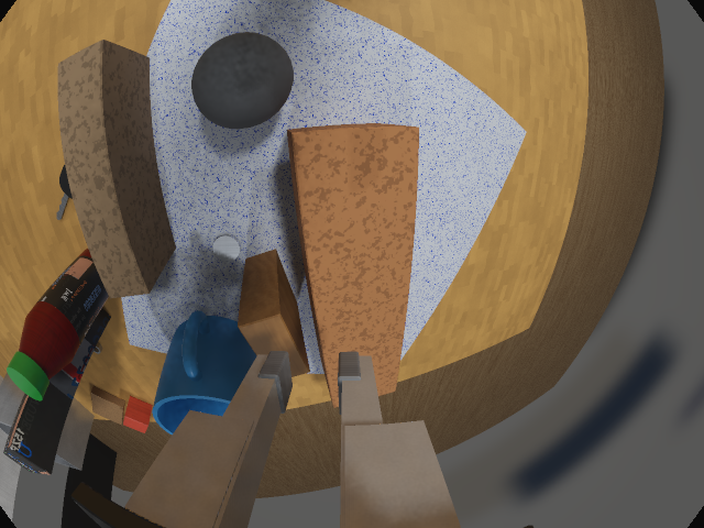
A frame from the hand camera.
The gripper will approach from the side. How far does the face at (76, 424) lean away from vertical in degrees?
0 degrees

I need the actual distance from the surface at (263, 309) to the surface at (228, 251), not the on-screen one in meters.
0.073 m

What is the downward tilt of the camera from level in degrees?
55 degrees

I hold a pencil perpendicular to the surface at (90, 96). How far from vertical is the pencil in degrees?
0 degrees

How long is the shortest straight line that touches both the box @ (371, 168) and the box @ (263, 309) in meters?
0.011 m

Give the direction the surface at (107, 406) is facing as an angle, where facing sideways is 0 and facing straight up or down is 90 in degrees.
88 degrees

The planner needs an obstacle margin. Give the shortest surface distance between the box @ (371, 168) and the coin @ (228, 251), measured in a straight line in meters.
0.047 m

